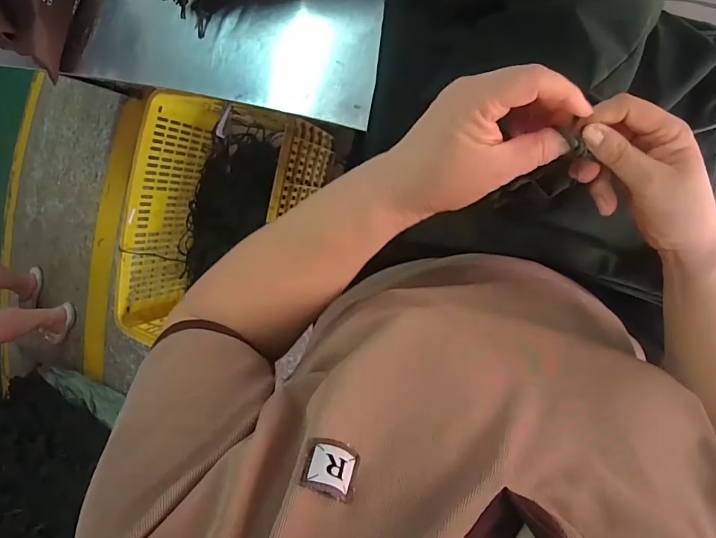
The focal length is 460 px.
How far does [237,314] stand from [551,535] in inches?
9.86

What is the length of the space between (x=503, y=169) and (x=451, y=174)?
33 mm

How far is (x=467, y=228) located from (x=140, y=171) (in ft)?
2.767

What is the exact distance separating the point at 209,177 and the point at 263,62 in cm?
69.9

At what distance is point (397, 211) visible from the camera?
289 millimetres

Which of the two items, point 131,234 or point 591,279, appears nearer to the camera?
point 591,279

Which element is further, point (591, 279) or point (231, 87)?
point (231, 87)

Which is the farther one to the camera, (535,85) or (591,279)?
(591,279)

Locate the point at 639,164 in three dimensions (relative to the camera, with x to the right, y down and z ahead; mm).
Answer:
(172, -64, 239)

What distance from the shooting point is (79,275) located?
144.7 cm

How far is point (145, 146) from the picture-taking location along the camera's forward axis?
38.83 inches

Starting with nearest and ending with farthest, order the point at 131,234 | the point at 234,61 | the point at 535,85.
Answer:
the point at 535,85, the point at 234,61, the point at 131,234

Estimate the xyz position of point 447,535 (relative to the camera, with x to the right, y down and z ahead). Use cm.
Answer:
(3.2, 11.0, 16.4)

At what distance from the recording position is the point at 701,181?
23.2 centimetres

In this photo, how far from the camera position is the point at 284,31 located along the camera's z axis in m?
0.549

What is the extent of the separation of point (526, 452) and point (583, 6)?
13.27 inches

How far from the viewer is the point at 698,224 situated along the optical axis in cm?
23.5

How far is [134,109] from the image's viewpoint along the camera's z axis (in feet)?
4.358

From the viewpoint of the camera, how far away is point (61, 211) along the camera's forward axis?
1.440 metres

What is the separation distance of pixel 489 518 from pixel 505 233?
36.6 cm

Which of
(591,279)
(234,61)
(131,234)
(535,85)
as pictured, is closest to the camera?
(535,85)

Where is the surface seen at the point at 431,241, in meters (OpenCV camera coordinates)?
(0.083, -0.031, 0.519)

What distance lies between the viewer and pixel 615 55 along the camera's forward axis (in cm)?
30.3
